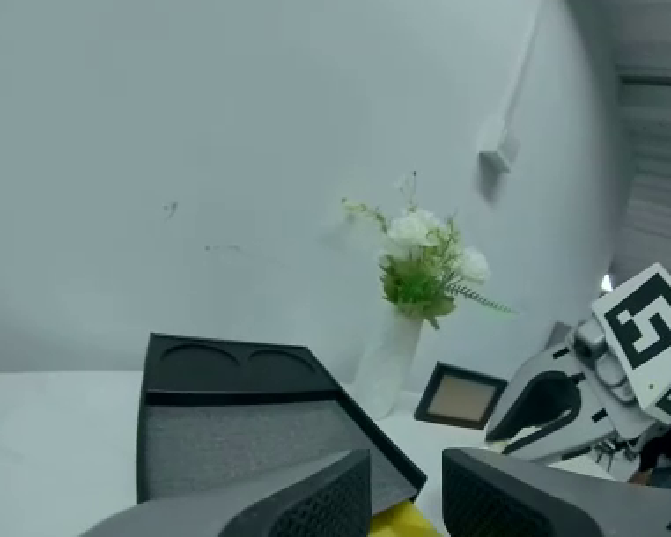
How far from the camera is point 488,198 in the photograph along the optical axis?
57.5 centimetres

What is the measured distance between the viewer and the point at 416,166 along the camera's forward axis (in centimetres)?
47.0

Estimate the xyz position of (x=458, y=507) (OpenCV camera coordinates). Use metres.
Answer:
(0.038, 0.081, 0.061)

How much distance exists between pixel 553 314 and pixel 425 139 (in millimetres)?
1089

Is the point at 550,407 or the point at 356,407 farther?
the point at 356,407

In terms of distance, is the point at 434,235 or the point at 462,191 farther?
the point at 462,191

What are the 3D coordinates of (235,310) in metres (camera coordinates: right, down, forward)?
(-0.146, 0.057, 0.384)

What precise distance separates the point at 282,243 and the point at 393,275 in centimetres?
16.9

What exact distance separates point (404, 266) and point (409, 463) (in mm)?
216

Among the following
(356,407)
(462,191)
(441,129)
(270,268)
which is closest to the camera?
(356,407)

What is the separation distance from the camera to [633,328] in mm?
101

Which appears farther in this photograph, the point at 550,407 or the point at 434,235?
the point at 434,235

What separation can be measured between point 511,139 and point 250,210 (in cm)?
55.7

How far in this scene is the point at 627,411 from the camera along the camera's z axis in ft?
0.30

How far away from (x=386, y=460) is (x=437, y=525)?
0.10 metres

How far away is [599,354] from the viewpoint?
124mm

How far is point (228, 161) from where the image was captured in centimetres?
34.7

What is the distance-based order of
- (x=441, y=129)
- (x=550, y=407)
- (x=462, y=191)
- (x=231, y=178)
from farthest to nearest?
(x=462, y=191)
(x=441, y=129)
(x=231, y=178)
(x=550, y=407)

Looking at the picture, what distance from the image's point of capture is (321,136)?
0.39m

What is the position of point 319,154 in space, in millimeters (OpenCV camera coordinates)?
(-27, -168, 395)

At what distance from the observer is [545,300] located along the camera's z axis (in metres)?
0.88

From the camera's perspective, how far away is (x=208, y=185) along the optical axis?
0.34m

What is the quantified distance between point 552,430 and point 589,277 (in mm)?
1717
